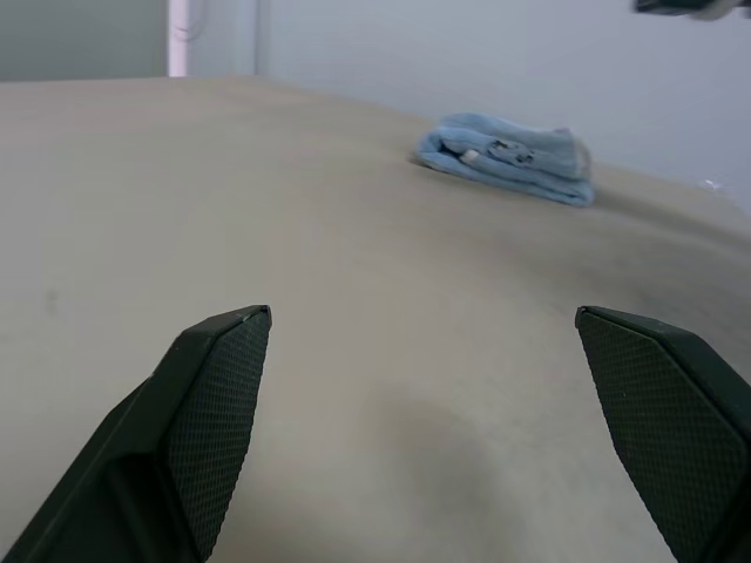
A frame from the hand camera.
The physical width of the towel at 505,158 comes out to 6.5 centimetres.
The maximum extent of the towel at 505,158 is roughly 16.7 centimetres.
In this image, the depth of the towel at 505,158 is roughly 46.8 centimetres.
